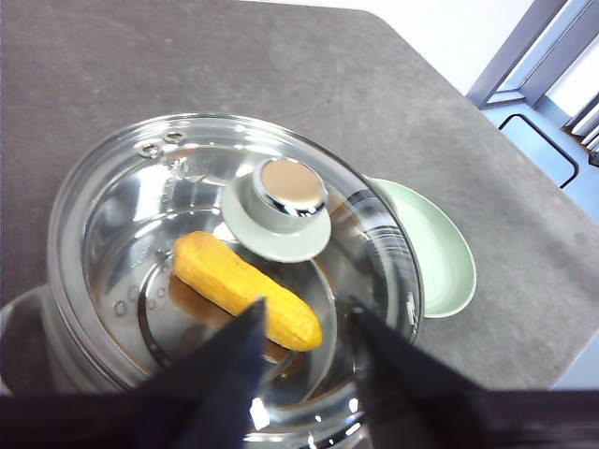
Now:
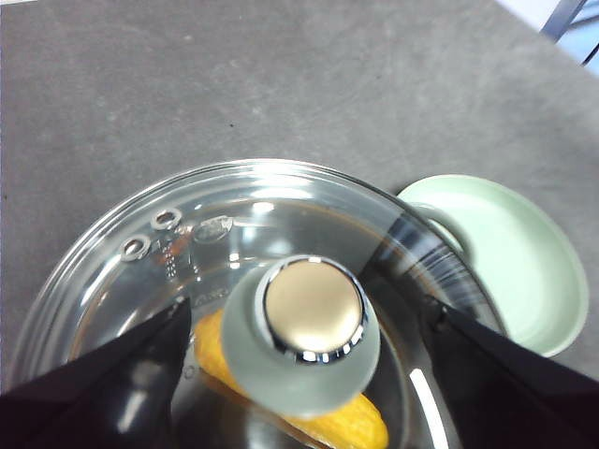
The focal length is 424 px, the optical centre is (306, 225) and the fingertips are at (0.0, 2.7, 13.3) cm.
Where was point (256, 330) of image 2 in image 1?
[254, 194]
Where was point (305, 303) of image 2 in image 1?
[286, 182]
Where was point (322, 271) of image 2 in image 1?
[298, 169]
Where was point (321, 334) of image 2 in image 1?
[295, 200]
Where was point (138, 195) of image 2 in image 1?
[149, 122]
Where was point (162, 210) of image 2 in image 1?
[168, 133]
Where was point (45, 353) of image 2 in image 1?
[74, 206]
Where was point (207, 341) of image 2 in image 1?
[186, 249]
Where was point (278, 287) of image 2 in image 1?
[269, 170]
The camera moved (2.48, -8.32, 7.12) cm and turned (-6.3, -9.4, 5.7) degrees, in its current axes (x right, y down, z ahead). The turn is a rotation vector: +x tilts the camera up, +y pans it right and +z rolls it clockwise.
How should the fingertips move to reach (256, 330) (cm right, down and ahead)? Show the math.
In image 1: (254, 194)
Lens distortion: small
Without the rotation = (254, 194) rotated by (6.3, 9.4, -5.7) degrees = (318, 149)
Shift in y = 149 - 330 = -181 px
Pixels from centre = 149 - 225 = -76 px
Depth = (focal length * move down - pixels from centre * move ahead) / shift = (424 * (-8.32) - (-76) * 7.12) / (-181) = (-3527.68 - (-541.12)) / (-181) = -2986.56 / (-181) = 16.5 cm
Right of the camera = (x - centre x) * depth / focal length = (256 - 306) * 16.5 / 424 = -1.9 cm
Down from the camera = (y - centre y) * depth / focal length = (330 - 225) * 16.5 / 424 = 4.1 cm
Offset = (right, down, depth) - fingertips = (-1.9, 4.1, 16.5) - (0.0, 2.7, 13.3) = (-1.9, 1.4, 3.2) cm
Would the fingertips close on that exact spot? no
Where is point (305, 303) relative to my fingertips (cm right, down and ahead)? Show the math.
In image 1: (286, 182)
Lens distortion: small
Without the rotation = (286, 182) rotated by (6.3, 9.4, -5.7) degrees = (349, 133)
Shift in y = 133 - 303 = -170 px
Pixels from centre = 133 - 225 = -92 px
Depth = (focal length * move down - pixels from centre * move ahead) / shift = (424 * (-8.32) - (-92) * 7.12) / (-170) = (-3527.68 - (-655.04)) / (-170) = -2872.64 / (-170) = 16.9 cm
Right of the camera = (x - centre x) * depth / focal length = (305 - 306) * 16.9 / 424 = 0.0 cm
Down from the camera = (y - centre y) * depth / focal length = (303 - 225) * 16.9 / 424 = 3.1 cm
Offset = (right, down, depth) - fingertips = (0.0, 3.1, 16.9) - (0.0, 2.7, 13.3) = (0.0, 0.4, 3.6) cm
Would the fingertips close on that exact spot? no
